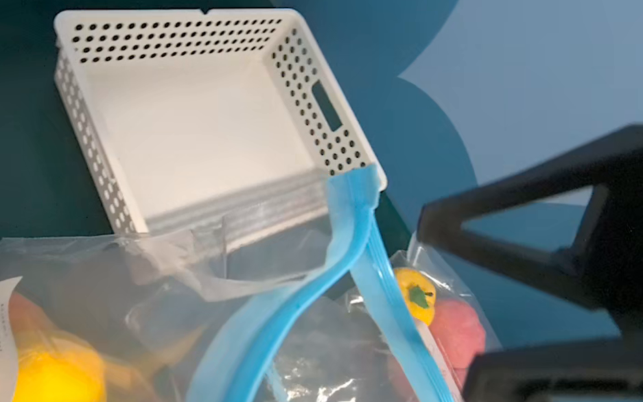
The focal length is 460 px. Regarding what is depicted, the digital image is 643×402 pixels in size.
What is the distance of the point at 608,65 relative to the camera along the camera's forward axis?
56.1cm

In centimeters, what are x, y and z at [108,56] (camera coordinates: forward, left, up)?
(45.8, 23.1, 14.6)

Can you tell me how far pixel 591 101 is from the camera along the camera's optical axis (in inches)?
22.95

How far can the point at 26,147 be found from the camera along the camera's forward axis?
15.14 inches

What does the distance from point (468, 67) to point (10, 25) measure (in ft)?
1.773

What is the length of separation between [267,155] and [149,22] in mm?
207

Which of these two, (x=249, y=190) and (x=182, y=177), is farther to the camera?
(x=249, y=190)

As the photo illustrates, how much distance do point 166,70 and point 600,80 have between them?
47.0 cm

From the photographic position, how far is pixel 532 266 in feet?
0.656

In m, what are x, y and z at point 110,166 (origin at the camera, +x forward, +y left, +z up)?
(0.366, 0.182, 0.027)

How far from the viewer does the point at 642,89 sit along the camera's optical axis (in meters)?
0.556

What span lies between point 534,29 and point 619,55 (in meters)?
0.081

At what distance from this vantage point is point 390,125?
72.3cm

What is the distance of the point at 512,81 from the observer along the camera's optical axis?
616mm

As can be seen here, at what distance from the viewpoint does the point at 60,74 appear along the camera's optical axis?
40.7 cm

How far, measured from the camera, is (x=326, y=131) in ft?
2.013

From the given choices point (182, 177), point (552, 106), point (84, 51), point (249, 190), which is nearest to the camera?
point (84, 51)

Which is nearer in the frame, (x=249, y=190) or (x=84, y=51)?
(x=84, y=51)

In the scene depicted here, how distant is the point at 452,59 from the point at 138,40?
15.64 inches

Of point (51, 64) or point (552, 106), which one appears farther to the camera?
point (552, 106)

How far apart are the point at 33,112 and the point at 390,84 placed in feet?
1.587

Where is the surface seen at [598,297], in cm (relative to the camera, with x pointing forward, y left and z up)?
(20.6, -10.0, -3.4)

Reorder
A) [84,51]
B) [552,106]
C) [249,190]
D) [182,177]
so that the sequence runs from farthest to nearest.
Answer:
[552,106] → [249,190] → [182,177] → [84,51]
